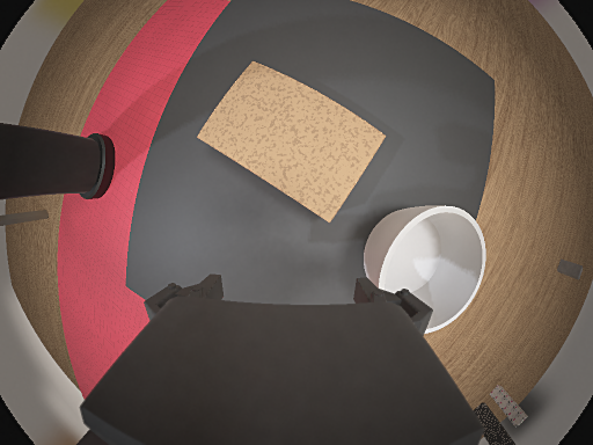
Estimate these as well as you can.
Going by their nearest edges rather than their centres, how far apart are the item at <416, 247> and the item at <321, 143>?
Approximately 0.040 meters
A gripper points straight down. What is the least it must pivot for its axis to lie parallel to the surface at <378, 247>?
Approximately 4°
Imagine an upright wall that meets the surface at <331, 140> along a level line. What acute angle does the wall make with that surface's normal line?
Approximately 0°
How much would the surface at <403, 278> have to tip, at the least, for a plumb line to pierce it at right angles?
Approximately 0°
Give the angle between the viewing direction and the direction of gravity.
Approximately 7°
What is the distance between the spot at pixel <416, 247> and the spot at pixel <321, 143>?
Approximately 0.137 meters
